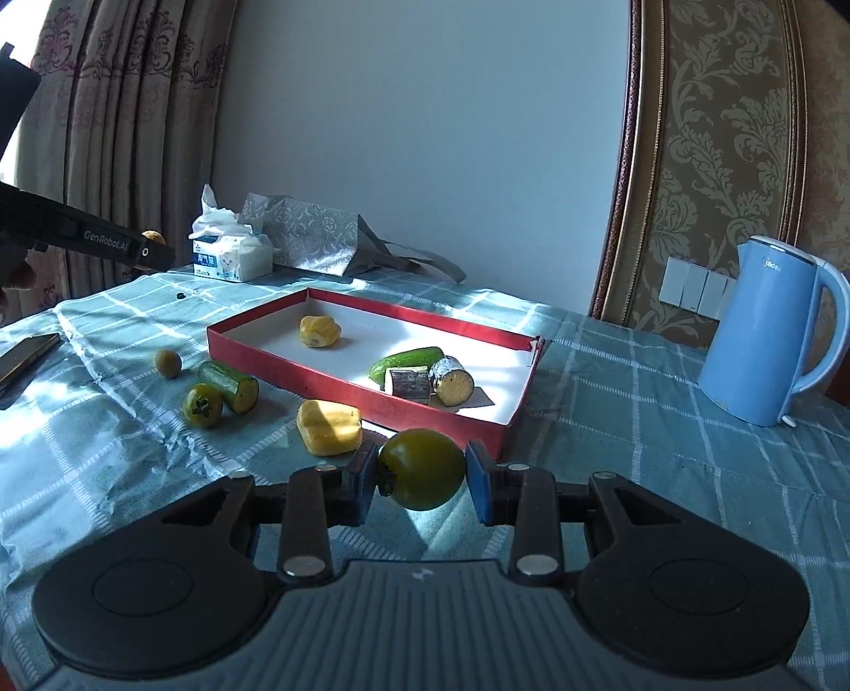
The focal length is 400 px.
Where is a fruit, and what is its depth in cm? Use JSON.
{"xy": [423, 468], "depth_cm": 12.8}
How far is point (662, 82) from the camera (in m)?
0.508
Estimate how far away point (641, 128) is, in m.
0.562
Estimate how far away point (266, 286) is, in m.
0.620
